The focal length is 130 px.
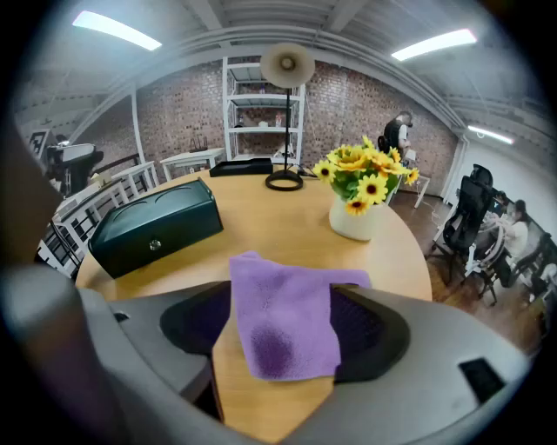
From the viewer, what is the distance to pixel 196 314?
4.7cm

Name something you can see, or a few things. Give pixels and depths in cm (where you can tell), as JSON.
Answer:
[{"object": "cone shade", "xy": [285, 65]}, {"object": "black shallow rectangular tray", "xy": [240, 165]}, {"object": "round light wooden desk", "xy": [279, 217], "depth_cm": 30.3}, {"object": "dark green rectangular box", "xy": [157, 229], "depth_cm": 16.4}]

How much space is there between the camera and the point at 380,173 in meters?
0.160

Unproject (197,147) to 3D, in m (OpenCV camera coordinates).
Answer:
(-1.538, -1.348, 2.064)

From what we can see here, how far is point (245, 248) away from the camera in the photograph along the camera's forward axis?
0.734 ft

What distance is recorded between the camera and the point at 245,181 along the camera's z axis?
51.0 cm

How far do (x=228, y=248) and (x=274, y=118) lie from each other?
2403mm

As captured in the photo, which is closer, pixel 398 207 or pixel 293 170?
pixel 293 170

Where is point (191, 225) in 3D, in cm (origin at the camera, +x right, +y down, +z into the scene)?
(-15.4, 1.2, 20.5)

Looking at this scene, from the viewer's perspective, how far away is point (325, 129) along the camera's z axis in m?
2.006

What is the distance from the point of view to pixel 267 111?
1818 millimetres

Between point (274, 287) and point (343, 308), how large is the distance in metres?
0.110

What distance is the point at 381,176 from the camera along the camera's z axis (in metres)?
0.158

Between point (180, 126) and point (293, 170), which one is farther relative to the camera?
point (180, 126)

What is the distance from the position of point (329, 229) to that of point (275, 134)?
2306mm

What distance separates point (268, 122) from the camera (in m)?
1.923

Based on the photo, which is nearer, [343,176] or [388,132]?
[343,176]

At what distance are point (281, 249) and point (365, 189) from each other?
16.0 cm
